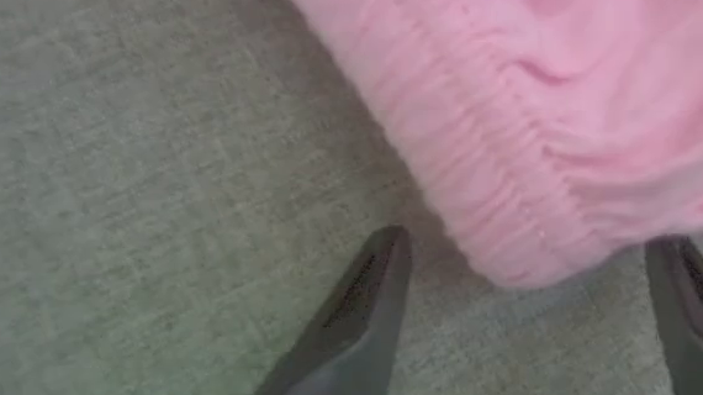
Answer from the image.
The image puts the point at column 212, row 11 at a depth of 0.11 m.
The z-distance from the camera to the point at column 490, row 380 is 0.10 m.
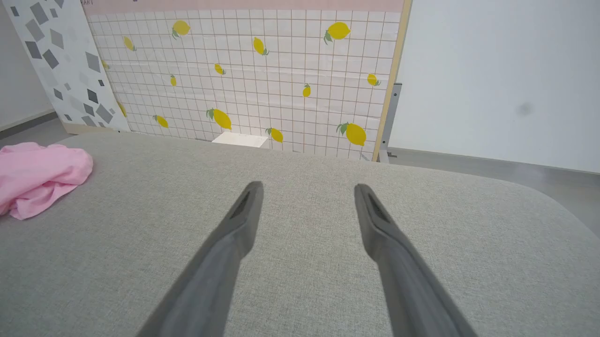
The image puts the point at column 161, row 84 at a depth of 1.02 m.
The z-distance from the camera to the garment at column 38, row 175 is 0.31 m.
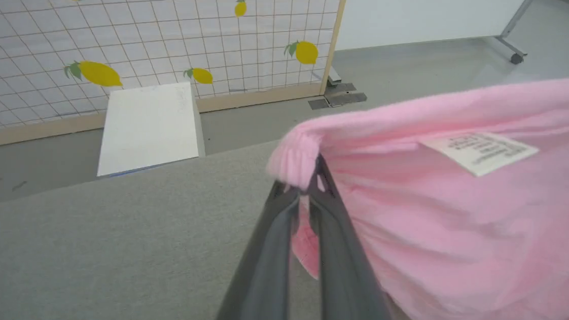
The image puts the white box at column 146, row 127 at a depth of 0.65 m.
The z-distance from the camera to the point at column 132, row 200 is 0.32 m.
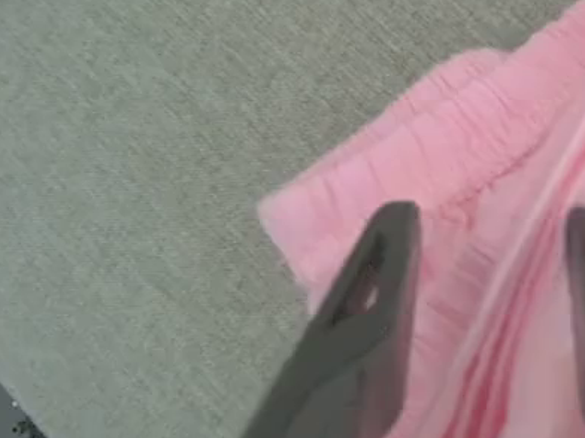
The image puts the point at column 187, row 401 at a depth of 0.19 m.
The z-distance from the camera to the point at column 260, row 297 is 0.18 m.
